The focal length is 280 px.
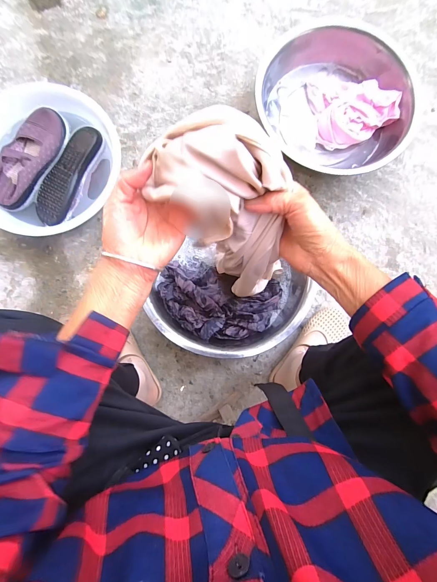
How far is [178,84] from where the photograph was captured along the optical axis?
2.365ft

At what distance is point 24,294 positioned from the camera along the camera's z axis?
66.8 centimetres

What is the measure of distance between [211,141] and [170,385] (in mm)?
570

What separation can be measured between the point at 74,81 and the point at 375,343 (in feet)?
2.96

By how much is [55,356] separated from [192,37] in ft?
2.93

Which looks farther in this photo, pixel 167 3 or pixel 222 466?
pixel 167 3

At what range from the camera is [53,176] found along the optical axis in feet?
2.04

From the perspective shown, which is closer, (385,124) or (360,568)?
(360,568)

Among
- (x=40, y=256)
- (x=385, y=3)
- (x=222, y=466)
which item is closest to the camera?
(x=222, y=466)

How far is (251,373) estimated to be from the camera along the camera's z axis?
67.4cm

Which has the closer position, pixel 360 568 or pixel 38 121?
pixel 360 568

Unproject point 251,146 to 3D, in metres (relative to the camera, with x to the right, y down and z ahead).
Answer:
(0.029, -0.129, 0.246)

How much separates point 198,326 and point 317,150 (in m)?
0.54

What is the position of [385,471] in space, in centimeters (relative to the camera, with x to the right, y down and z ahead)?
(19.0, 20.6, 31.4)

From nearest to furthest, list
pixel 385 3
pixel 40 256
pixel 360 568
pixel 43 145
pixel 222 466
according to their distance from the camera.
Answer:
pixel 360 568 < pixel 222 466 < pixel 43 145 < pixel 40 256 < pixel 385 3

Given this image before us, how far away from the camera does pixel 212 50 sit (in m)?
0.74

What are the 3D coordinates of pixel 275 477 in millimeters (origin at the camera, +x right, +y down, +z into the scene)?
(49, 160, 235)

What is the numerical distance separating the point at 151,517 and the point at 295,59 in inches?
34.86

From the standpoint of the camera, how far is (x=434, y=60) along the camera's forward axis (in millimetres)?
766

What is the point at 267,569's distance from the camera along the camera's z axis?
170 mm

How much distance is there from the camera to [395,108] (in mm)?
674

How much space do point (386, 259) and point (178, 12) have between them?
33.95 inches

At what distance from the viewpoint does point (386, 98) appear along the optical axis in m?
0.66
